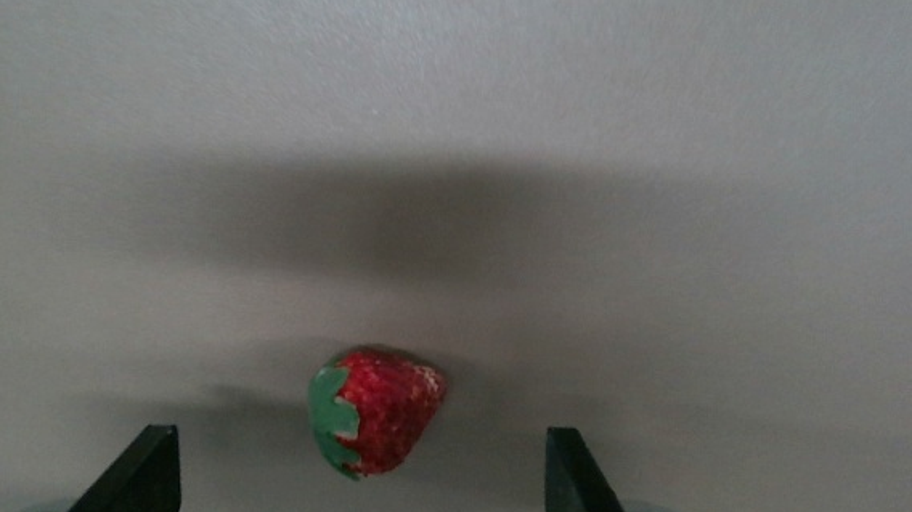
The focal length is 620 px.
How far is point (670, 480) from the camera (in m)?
0.178
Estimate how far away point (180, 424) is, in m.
0.178
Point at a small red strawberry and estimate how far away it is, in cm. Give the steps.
Pixel: (374, 398)
Edge pixels: (331, 464), (400, 354)
Apparent span = sqrt((400 - 331)^2 + (464 - 354)^2) = 130 px
True span ≈ 3.2 cm
Distance = focal length * true span / apparent span = 620 * 3.2 / 130 = 15.3 cm
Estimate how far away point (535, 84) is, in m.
0.160
